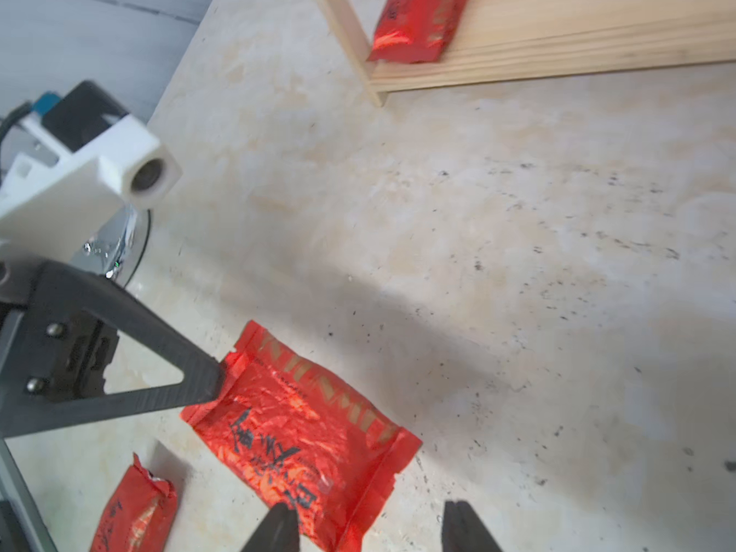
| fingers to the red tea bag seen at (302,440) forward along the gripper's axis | 40 millimetres. |
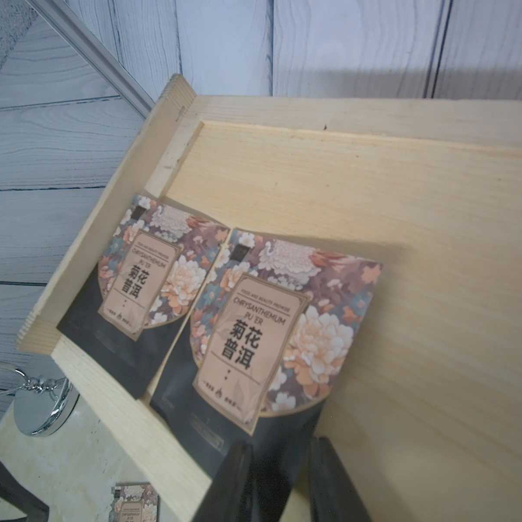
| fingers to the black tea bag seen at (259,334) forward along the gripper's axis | 28 millimetres. |
